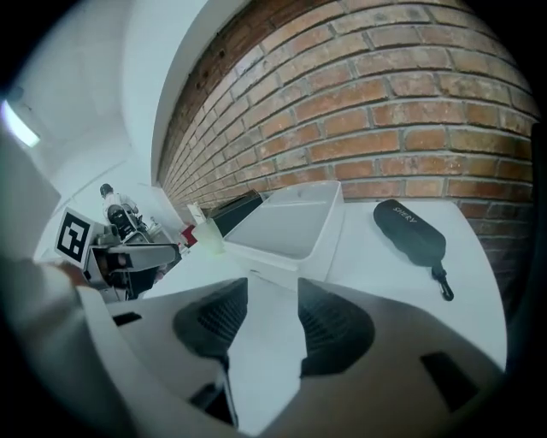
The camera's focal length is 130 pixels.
### Judging by depth only, is the spot at pixel (176, 233) nearer to the viewer than the spot at pixel (206, 133)?
No.

### Judging by depth only, is the spot at pixel (156, 179) nearer to the viewer than the spot at pixel (387, 241)?
No.

### Judging by depth only, is the spot at pixel (209, 159) nearer to the viewer than the spot at pixel (395, 217)?
No.

### What's the camera depth reading for the spot at pixel (158, 248)? Answer in a sentence.
From where the picture was taken, the spot at pixel (158, 248) is about 147 millimetres away.

### Give the 3D distance separating the spot at pixel (387, 241) and the spot at pixel (158, 248). Answer in a sentence.
The spot at pixel (158, 248) lies at a distance from the spot at pixel (387, 241) of about 381 millimetres.

### Measure the spot at pixel (209, 159) to the spot at pixel (176, 233), straight line. Answer in a sentence.
In the real scene, the spot at pixel (209, 159) and the spot at pixel (176, 233) are separated by 2228 millimetres, point to point.

